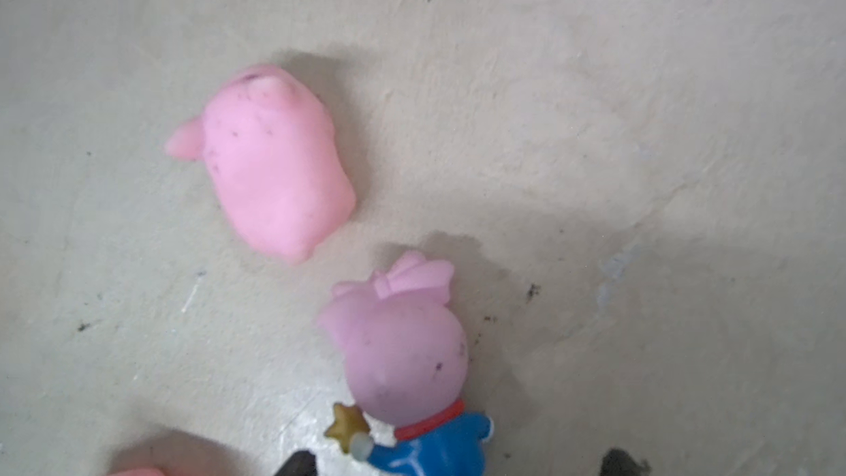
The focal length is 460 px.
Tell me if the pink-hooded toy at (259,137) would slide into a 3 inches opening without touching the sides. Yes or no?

Yes.

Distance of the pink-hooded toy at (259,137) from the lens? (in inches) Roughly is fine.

4

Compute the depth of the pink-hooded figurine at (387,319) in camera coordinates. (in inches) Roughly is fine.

4

